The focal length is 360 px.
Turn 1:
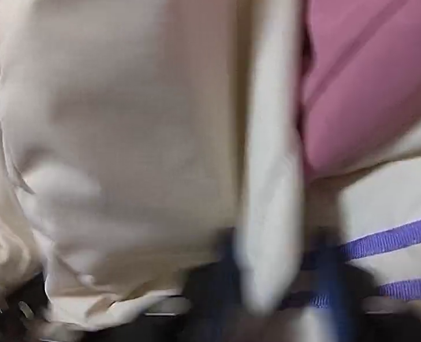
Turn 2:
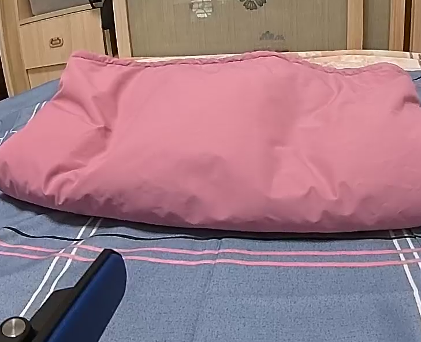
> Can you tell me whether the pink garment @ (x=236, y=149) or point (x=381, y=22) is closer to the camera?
The pink garment @ (x=236, y=149) is closest.
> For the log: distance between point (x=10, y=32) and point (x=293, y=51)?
About 45.5 inches apart.
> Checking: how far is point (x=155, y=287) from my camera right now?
That's 11.3 inches.
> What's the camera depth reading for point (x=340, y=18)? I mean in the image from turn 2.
38.6 inches.
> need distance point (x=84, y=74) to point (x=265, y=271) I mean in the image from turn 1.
The distance is about 2.9 inches.
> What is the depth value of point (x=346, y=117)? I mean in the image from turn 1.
It's roughly 4.1 inches from the lens.
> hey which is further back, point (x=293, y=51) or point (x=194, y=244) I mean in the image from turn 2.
Point (x=293, y=51) is the more distant one.
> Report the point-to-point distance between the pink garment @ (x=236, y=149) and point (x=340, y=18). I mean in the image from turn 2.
Around 33.9 inches.
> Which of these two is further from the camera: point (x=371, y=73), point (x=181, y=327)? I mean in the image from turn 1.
That's point (x=371, y=73).
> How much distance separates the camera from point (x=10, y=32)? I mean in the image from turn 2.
49.3 inches, roughly.
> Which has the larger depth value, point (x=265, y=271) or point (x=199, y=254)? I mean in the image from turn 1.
Point (x=199, y=254) is the more distant one.
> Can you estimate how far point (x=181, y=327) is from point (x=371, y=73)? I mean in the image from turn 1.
It comes to 3.5 inches.
